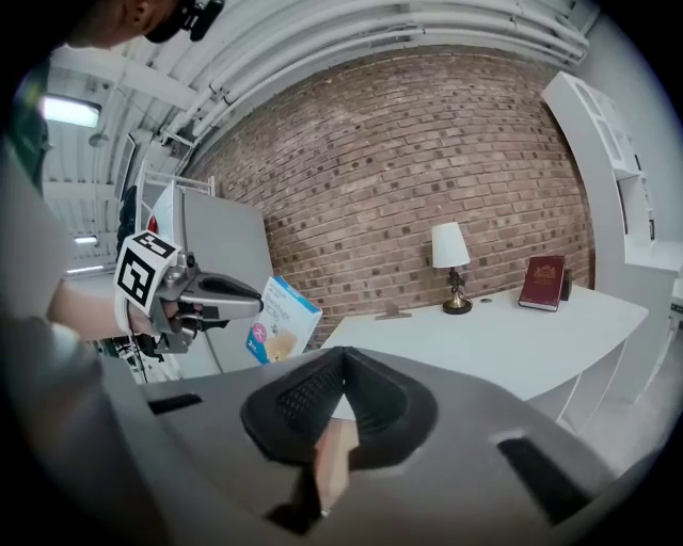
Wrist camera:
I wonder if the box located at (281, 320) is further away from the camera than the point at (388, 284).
no
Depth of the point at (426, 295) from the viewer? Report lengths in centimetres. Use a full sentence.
The z-distance from the camera to the point at (426, 295) is 76.9 centimetres.
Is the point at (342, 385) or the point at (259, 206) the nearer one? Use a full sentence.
Checking the point at (342, 385) against the point at (259, 206), the one with less depth is the point at (342, 385).
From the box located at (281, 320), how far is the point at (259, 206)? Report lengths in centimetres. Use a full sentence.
The point at (259, 206) lies at a distance from the box located at (281, 320) of about 108.4 centimetres.
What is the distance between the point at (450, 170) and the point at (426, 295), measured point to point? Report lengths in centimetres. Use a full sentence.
The actual distance between the point at (450, 170) and the point at (426, 295) is close to 66.2 centimetres.
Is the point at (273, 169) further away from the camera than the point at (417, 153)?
yes
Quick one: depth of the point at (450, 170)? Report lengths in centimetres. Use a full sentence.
The point at (450, 170) has a depth from the camera of 65.5 centimetres.
